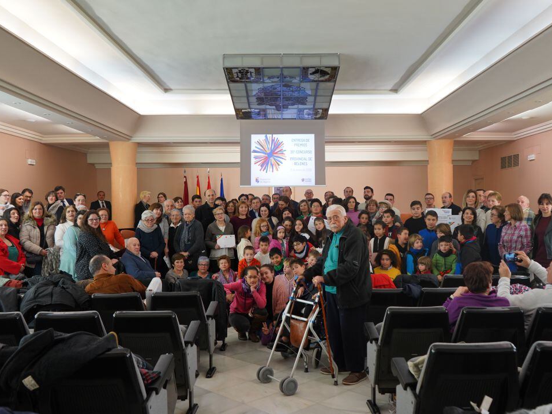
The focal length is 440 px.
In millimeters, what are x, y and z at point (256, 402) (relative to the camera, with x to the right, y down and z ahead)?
(-155, 1556, 3497)

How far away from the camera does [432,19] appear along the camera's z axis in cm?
530

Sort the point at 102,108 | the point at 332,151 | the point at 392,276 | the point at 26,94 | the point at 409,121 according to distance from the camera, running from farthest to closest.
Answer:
1. the point at 332,151
2. the point at 409,121
3. the point at 102,108
4. the point at 26,94
5. the point at 392,276

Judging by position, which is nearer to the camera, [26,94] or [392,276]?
[392,276]

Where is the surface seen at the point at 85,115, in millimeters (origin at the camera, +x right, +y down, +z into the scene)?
(-3220, -1549, 7541)

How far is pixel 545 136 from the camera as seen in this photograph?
32.0 ft

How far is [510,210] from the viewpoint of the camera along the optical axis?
5.48m

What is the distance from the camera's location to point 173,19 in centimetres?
533

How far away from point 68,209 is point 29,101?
5.21ft

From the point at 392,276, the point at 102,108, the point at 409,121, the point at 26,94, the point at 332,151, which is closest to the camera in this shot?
the point at 392,276

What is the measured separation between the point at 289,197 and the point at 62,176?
7247 mm

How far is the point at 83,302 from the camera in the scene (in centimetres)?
359

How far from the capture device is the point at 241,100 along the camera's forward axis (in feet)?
25.1

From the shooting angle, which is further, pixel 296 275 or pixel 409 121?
pixel 409 121

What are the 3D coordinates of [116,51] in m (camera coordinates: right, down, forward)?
(-2.30, -2.25, 6.42)

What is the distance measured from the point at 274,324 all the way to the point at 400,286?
139cm

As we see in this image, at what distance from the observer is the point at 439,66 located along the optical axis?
710 centimetres

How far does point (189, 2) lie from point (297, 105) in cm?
341

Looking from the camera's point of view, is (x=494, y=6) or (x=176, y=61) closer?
(x=494, y=6)

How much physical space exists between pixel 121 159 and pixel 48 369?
28.0 ft

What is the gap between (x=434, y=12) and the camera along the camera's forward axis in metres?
5.10

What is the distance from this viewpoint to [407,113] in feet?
30.1

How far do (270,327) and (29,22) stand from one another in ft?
15.9
